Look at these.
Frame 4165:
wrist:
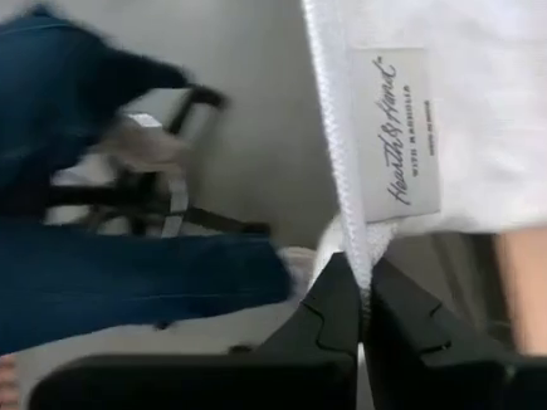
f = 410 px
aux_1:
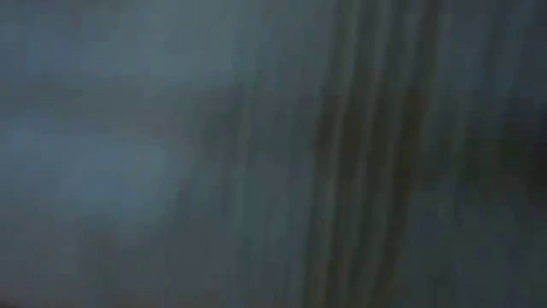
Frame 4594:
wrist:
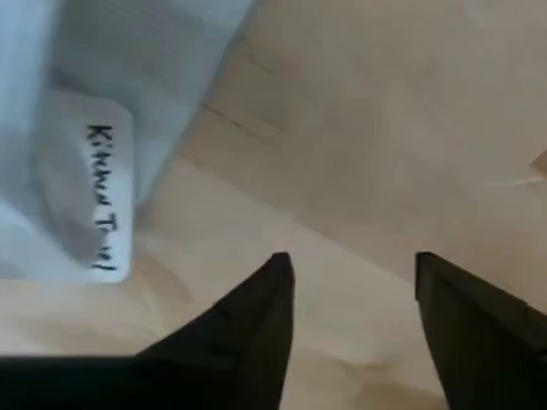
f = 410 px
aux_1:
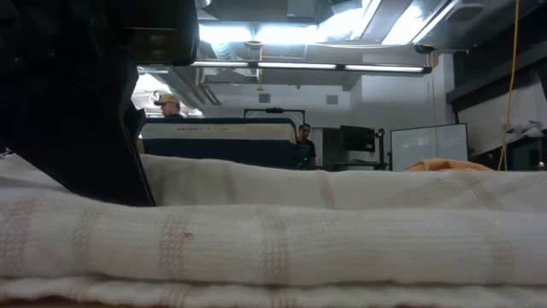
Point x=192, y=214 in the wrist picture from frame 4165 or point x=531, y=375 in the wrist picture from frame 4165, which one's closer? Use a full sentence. Of point x=531, y=375 in the wrist picture from frame 4165 and point x=192, y=214 in the wrist picture from frame 4165, the lower depth value goes to point x=531, y=375 in the wrist picture from frame 4165.
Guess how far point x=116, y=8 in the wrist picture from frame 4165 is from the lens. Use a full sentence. Point x=116, y=8 in the wrist picture from frame 4165 is at a depth of 134.1 centimetres.
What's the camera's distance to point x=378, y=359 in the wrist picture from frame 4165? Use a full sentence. Point x=378, y=359 in the wrist picture from frame 4165 appears at a camera distance of 8.1 centimetres.
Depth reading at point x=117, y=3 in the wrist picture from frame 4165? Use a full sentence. By my estimate, point x=117, y=3 in the wrist picture from frame 4165 is 133.8 centimetres from the camera.
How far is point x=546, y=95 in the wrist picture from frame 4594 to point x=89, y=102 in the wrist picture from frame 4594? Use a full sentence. The straight-line distance between point x=546, y=95 in the wrist picture from frame 4594 and point x=89, y=102 in the wrist picture from frame 4594 is 11.7 centimetres.
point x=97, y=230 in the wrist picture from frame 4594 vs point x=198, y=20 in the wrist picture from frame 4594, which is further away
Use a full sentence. Comparing how far point x=97, y=230 in the wrist picture from frame 4594 and point x=198, y=20 in the wrist picture from frame 4594 are from the camera, the farther is point x=97, y=230 in the wrist picture from frame 4594.
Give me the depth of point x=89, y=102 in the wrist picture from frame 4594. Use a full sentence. Relative to the camera, point x=89, y=102 in the wrist picture from frame 4594 sits at a depth of 9.9 centimetres.
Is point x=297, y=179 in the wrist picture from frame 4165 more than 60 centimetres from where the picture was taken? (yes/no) Yes.
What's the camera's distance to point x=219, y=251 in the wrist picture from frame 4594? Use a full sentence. Point x=219, y=251 in the wrist picture from frame 4594 is at a depth of 12.5 centimetres.
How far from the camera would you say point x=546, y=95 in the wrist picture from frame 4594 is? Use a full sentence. The distance between the lens and point x=546, y=95 in the wrist picture from frame 4594 is 10.2 centimetres.
